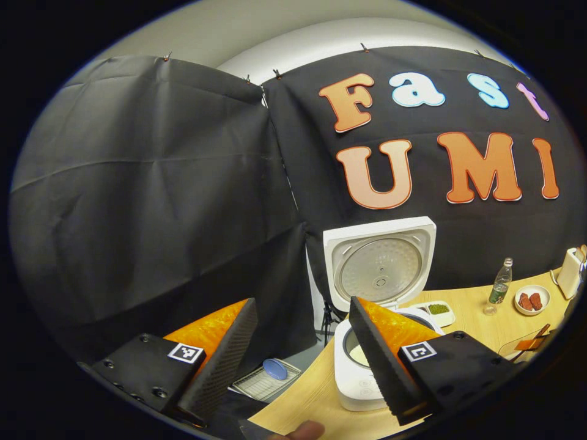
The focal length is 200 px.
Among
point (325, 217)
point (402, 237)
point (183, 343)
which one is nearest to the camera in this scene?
point (183, 343)

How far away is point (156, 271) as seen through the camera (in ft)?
1.35

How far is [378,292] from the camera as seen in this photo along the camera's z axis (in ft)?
1.29

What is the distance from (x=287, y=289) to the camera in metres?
0.96

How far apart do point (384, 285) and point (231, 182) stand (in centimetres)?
62.6

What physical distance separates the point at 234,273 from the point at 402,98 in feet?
3.36

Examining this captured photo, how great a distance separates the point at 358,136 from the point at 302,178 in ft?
1.23

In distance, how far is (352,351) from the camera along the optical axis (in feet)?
1.17

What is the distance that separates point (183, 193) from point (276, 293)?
0.67m

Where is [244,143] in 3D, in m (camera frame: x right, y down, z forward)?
(-0.221, -0.393, 0.801)

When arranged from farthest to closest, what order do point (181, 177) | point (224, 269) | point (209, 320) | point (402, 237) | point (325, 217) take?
point (325, 217)
point (224, 269)
point (181, 177)
point (402, 237)
point (209, 320)

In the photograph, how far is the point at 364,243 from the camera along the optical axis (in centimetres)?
35.0

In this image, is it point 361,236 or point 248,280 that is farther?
point 248,280

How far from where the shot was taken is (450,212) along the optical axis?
0.53 metres

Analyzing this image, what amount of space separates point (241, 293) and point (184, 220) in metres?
0.38

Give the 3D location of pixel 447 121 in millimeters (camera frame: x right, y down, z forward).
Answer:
(555, -415, 454)

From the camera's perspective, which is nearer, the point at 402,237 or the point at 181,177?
the point at 402,237

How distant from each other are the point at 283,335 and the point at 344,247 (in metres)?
1.00

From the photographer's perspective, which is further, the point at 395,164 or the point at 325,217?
the point at 325,217

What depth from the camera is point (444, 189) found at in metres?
0.53

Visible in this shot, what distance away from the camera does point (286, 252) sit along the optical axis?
94.8 cm

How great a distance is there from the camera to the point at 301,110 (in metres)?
0.92

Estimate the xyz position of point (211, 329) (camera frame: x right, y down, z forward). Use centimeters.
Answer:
(-4.9, 7.3, 9.1)
